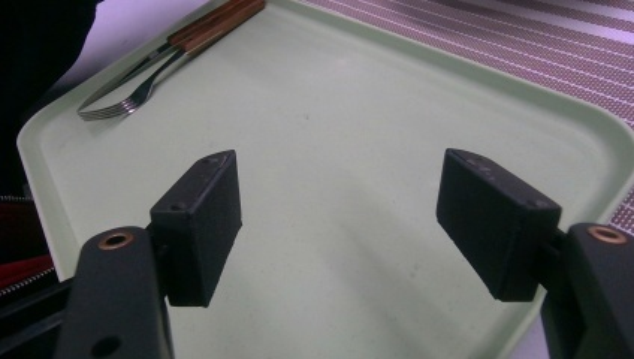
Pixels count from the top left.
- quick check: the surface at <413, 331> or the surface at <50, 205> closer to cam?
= surface at <413, 331>
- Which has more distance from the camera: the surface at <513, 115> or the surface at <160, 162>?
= surface at <160, 162>
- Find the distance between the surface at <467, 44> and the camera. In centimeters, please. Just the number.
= 23.7
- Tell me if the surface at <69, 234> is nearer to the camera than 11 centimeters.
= no
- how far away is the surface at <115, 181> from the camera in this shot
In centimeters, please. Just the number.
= 23.5
